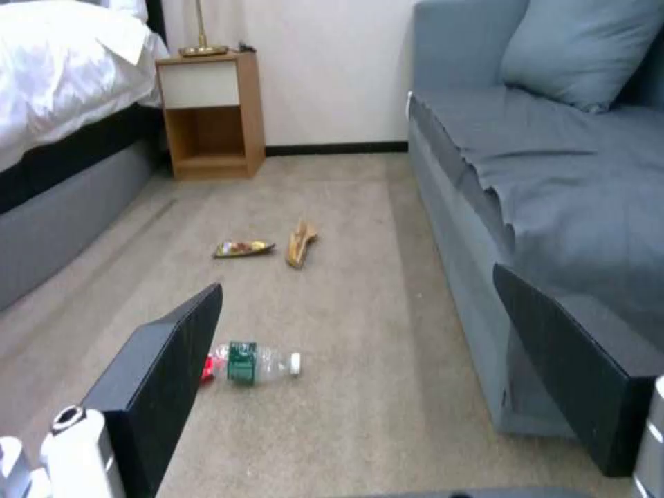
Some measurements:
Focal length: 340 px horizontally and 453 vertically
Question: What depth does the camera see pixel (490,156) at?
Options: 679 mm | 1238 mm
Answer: 679 mm

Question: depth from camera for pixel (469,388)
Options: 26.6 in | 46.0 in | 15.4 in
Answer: 26.6 in

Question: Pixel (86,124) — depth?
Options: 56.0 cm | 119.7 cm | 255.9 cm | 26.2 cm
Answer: 119.7 cm

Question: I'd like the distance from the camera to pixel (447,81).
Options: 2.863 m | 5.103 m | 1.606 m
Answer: 1.606 m

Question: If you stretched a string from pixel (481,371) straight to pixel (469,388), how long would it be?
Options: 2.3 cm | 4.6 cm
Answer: 4.6 cm

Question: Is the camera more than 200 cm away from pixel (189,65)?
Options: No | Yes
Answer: No

